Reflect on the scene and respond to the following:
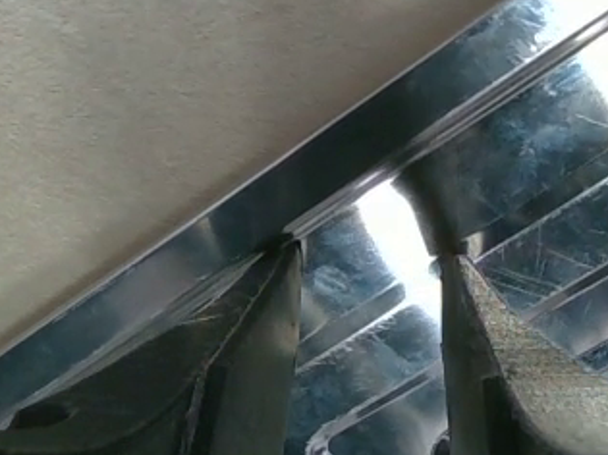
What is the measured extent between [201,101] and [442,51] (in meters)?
0.043

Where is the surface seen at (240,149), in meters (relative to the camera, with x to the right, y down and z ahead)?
(-0.011, -0.014, 0.139)

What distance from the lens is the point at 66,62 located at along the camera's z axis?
133mm

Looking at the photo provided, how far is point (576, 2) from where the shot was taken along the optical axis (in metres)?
0.117

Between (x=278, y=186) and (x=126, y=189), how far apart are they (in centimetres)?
2.9

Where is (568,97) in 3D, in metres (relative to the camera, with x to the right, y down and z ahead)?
(0.047, -0.023, 0.127)

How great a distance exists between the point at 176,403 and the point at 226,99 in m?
0.066

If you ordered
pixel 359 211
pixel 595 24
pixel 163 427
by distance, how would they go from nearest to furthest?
pixel 163 427 → pixel 595 24 → pixel 359 211

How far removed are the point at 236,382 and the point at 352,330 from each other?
0.222 ft

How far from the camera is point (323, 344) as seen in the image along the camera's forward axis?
0.162 meters

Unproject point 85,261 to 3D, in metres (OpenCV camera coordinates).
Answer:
(-0.042, 0.006, 0.154)

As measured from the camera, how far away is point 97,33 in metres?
0.129

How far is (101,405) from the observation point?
0.270 feet

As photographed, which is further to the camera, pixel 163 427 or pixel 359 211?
pixel 359 211

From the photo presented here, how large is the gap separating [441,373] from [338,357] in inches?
0.89

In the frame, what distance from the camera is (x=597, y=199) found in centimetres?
14.0

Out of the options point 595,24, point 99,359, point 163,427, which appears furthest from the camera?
point 99,359

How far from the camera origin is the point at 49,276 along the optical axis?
157 millimetres

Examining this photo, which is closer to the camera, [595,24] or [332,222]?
[595,24]

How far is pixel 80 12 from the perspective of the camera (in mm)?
128

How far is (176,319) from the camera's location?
0.510 feet

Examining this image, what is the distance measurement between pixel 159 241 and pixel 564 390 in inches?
3.56

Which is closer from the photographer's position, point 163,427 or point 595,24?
point 163,427
